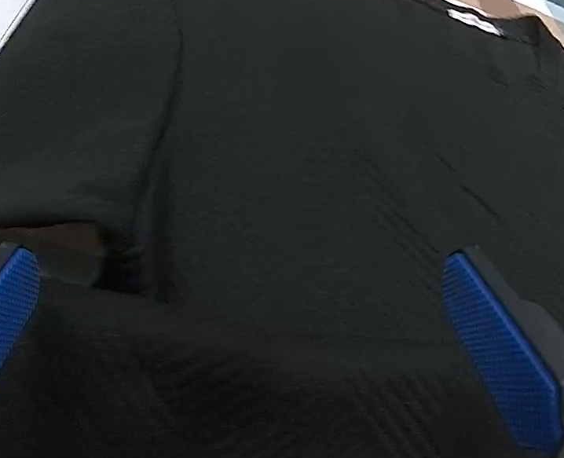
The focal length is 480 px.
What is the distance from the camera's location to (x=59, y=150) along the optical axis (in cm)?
21.2

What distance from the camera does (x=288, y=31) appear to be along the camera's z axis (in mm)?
341

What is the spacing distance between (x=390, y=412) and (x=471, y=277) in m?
0.116

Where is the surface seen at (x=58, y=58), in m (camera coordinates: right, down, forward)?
(-0.131, -0.095, 0.249)

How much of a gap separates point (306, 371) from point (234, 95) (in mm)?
173

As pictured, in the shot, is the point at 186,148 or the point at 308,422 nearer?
the point at 308,422

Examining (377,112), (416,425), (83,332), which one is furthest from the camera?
(377,112)

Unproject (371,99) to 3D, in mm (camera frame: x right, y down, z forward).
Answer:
(64, -90, 333)

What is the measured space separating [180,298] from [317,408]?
7.6 cm

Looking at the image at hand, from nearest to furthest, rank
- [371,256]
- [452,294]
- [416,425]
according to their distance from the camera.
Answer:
[452,294] → [416,425] → [371,256]

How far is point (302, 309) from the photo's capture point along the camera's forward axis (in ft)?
0.749

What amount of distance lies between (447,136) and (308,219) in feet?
0.491

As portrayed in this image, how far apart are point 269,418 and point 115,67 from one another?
8.19 inches

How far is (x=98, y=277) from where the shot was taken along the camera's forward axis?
20.0 centimetres

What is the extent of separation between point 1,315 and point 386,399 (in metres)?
0.161

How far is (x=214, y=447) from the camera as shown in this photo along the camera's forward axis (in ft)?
0.556

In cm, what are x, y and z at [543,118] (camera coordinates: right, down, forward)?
(24.9, -8.9, 40.2)

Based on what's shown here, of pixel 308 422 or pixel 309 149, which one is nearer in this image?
pixel 308 422

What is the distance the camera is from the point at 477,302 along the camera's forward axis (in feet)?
0.343

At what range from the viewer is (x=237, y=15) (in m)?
0.334

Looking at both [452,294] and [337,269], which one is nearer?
[452,294]

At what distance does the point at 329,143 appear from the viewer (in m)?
0.295

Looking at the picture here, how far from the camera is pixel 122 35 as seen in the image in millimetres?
281
